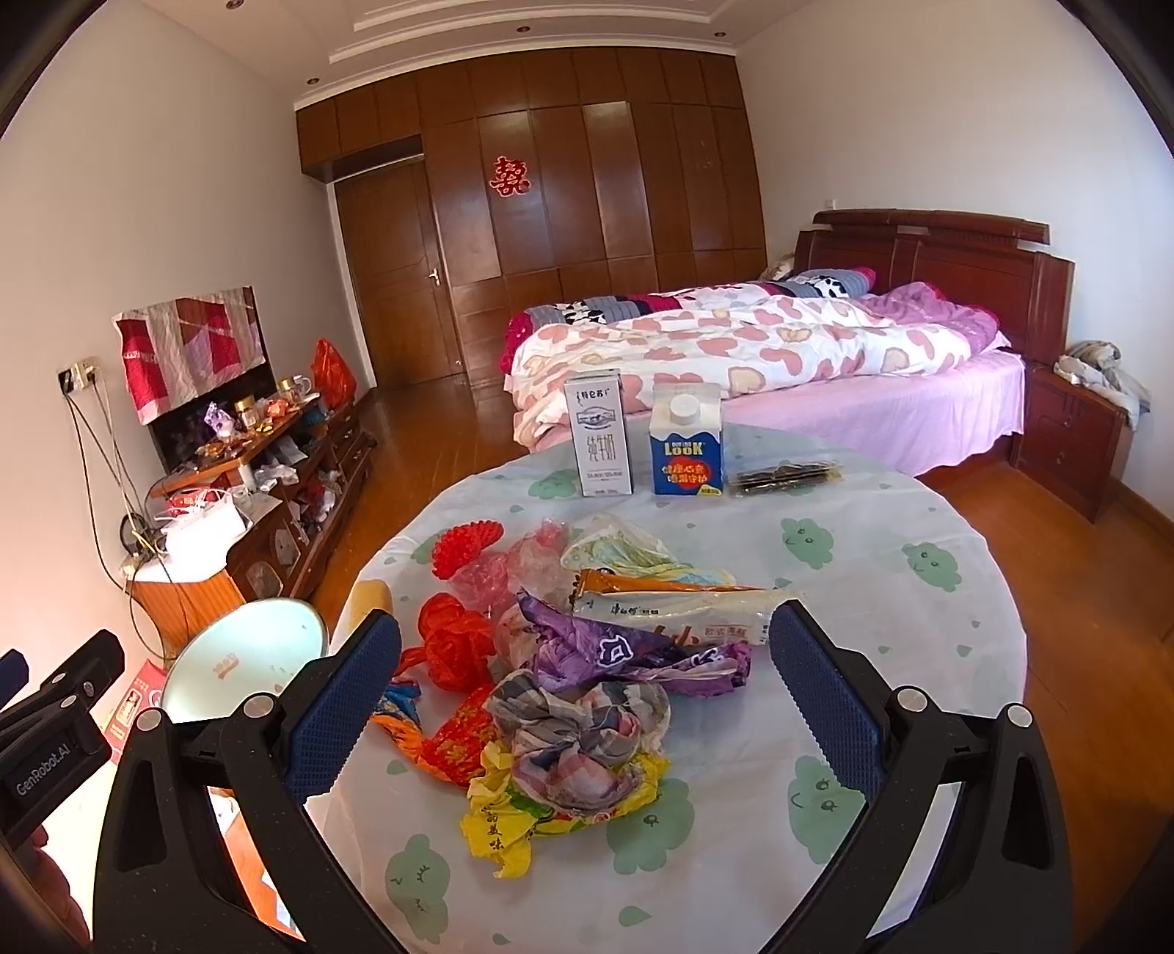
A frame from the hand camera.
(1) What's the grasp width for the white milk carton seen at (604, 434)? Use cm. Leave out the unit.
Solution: 5.4
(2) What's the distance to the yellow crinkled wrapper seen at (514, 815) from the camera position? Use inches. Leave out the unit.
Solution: 6.4
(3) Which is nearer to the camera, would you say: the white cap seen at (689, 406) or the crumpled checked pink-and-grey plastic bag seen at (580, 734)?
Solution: crumpled checked pink-and-grey plastic bag
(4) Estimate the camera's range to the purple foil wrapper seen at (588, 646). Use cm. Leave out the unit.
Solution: 21.9
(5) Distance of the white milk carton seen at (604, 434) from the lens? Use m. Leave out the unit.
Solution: 0.458
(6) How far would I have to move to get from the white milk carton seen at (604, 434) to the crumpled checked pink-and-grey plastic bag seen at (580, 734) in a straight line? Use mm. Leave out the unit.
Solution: 317
